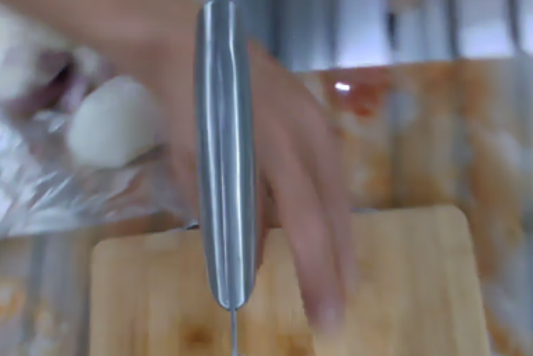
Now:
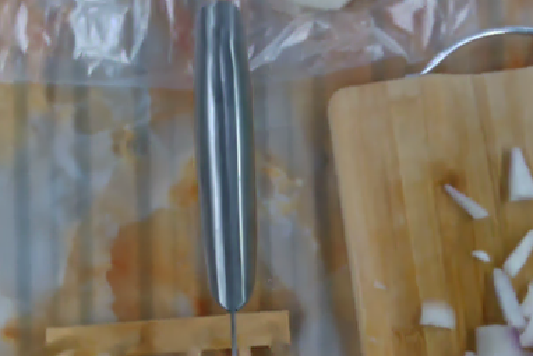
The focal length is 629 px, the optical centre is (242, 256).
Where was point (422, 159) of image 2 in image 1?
[171, 313]
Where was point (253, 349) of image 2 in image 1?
out of view
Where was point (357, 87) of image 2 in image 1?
[120, 238]
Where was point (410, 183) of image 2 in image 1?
[157, 337]
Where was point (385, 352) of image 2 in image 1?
out of view
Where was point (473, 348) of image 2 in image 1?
out of view
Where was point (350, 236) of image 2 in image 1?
out of view
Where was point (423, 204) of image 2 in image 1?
out of view
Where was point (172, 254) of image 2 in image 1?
out of view
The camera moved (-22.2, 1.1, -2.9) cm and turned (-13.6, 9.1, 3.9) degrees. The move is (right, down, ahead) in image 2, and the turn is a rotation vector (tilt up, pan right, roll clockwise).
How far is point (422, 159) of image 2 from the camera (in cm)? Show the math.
Match in image 1: (171, 313)
Lens distortion: small
Without the rotation = (171, 313) rotated by (13.6, -9.1, -3.9) degrees = (65, 171)
Disparity in x = 65 - 422 = -357 px
Pixels from centre = 65 - 242 = -177 px
Depth = (focal length * move right - pixels from centre * move ahead) / disparity = (629 * (-22.2) - (-177) * (-2.9)) / (-357) = (-13963.8 - 513.3) / (-357) = -14477.1 / (-357) = 40.6 cm
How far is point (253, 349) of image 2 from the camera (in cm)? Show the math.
Match in image 1: out of view, so can't triangulate
Depth ~ 42.1 cm
